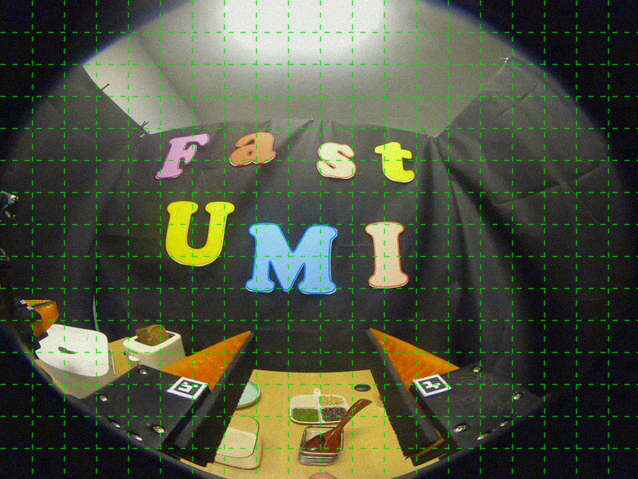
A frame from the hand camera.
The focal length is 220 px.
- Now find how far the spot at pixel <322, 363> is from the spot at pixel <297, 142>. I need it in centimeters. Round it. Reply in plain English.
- Straight-line distance, the spot at pixel <297, 142> to the spot at pixel <322, 363>: 114 cm.
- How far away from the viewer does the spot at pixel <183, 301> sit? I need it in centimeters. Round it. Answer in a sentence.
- The distance from the camera to the spot at pixel <183, 301> is 70 cm.
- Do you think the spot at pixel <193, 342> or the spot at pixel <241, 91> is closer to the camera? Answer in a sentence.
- Of the spot at pixel <193, 342> and the spot at pixel <241, 91>, the lower depth value goes to the spot at pixel <193, 342>.
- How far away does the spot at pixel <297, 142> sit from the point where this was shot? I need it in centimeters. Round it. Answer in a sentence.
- The spot at pixel <297, 142> has a depth from the camera of 98 cm.
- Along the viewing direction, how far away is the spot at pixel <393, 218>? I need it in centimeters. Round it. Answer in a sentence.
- Measured from the camera, the spot at pixel <393, 218> is 88 cm away.
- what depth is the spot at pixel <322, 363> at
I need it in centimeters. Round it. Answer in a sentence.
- The spot at pixel <322, 363> sits 70 cm from the camera.
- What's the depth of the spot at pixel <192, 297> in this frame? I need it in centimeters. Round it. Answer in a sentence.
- In this image, the depth of the spot at pixel <192, 297> is roughly 71 cm.
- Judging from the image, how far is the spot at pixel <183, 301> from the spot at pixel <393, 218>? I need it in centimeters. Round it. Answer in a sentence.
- The spot at pixel <183, 301> and the spot at pixel <393, 218> are 96 cm apart.
